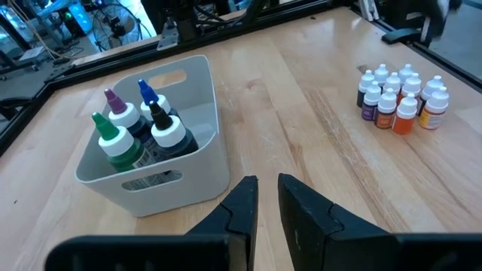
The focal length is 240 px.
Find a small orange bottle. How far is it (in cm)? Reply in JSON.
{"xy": [404, 120], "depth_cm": 25.5}
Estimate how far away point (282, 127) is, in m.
0.319
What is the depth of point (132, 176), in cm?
21.3
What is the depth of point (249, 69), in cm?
44.5
